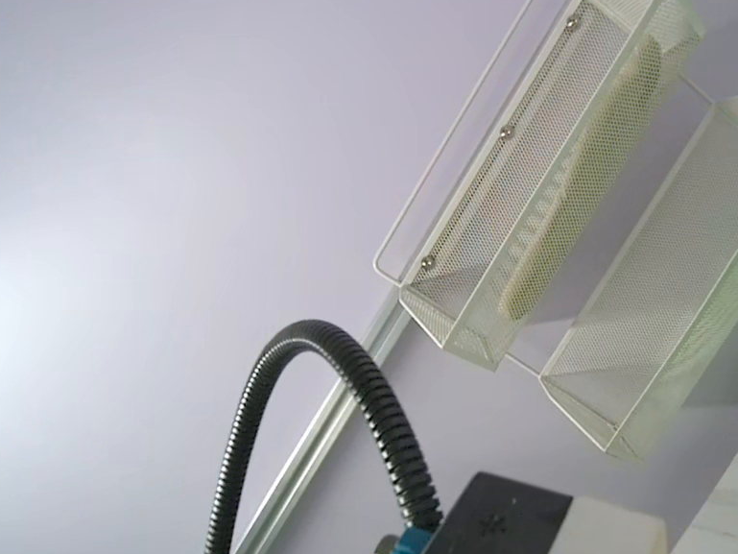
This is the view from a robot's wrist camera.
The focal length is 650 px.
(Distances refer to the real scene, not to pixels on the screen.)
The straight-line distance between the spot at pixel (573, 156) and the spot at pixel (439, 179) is 18 centimeters.
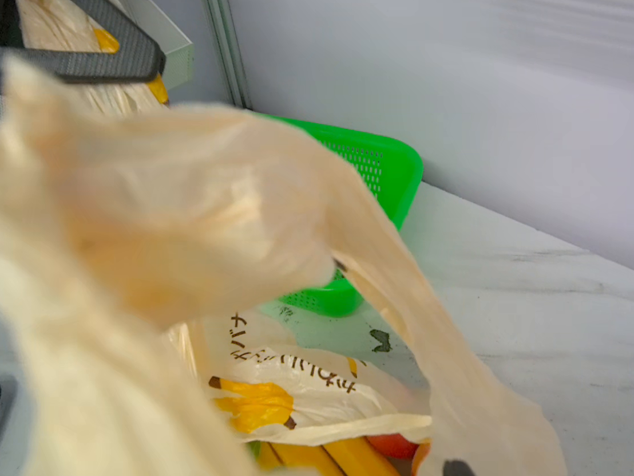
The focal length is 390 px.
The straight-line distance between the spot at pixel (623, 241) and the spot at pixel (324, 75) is 52 centimeters.
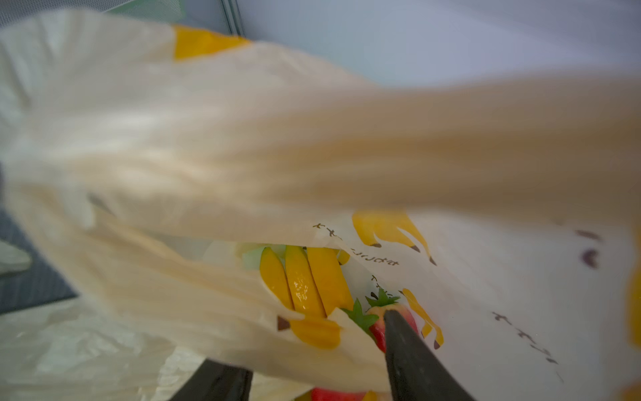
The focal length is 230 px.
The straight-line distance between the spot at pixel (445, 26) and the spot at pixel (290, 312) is 39 centimeters.
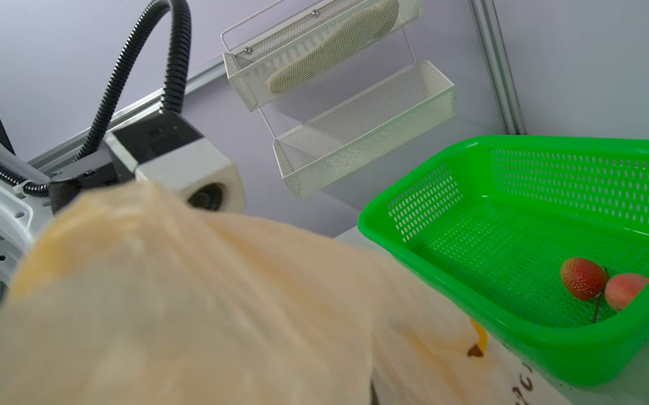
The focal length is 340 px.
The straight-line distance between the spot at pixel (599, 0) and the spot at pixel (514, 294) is 39 centimeters.
